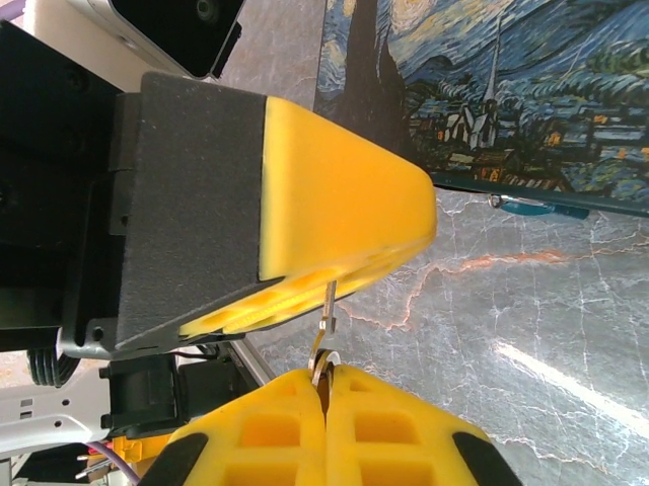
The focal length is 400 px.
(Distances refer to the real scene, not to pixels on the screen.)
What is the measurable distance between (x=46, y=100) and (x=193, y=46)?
0.179 feet

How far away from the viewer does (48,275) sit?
9.3 cm

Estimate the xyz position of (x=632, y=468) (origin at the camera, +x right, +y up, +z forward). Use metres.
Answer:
(0.110, -0.083, 0.143)

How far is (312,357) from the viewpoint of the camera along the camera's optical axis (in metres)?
0.089

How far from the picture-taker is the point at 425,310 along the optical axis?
0.752ft

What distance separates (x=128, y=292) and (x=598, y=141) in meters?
0.103

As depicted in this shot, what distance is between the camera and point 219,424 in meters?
0.067

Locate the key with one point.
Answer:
(327, 316)

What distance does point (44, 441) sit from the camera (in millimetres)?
361

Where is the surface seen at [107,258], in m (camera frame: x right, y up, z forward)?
(-0.053, -0.005, 0.095)

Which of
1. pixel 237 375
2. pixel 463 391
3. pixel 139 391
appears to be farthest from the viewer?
pixel 237 375

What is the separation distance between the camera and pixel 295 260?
71 millimetres

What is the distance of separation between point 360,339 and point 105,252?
213 millimetres

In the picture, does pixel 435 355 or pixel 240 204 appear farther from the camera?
pixel 435 355

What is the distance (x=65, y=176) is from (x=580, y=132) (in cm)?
11.7

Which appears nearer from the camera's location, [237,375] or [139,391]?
[139,391]

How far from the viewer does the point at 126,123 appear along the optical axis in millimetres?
94

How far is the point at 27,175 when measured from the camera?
0.082 meters
